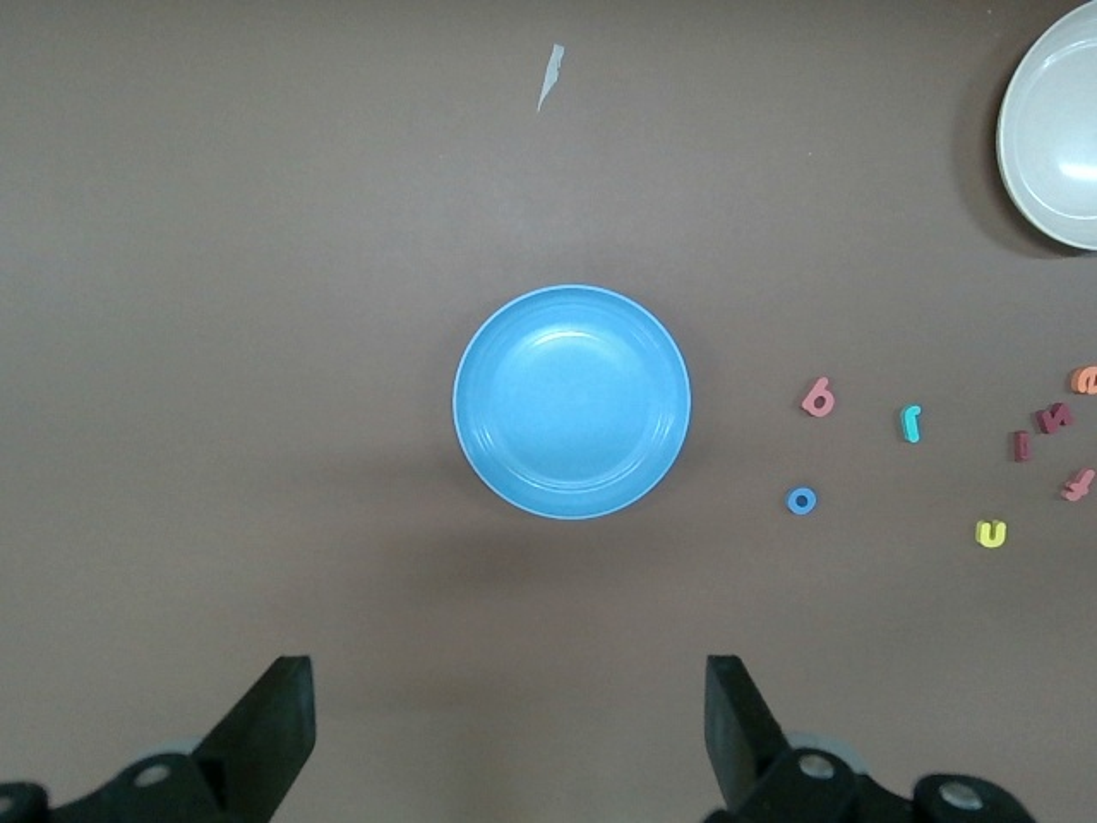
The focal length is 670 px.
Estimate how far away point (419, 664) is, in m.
0.610
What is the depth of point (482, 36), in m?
0.530
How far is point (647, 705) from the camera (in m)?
0.623
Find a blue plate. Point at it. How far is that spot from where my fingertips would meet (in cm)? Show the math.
Where the fingertips would meet: at (512, 670), depth ≈ 16.4 cm
Blue plate: at (573, 381), depth ≈ 56.9 cm
Ahead = object depth - fingertip depth = 56.9 - 16.4 = 40.5 cm
Right of the fingertips ≈ 2.7 cm
Down from the fingertips ≈ -9.4 cm
Total distance = √(ahead² + right² + down²) = √(40.5² + 2.7² + (-9.4)²) = 41.7 cm
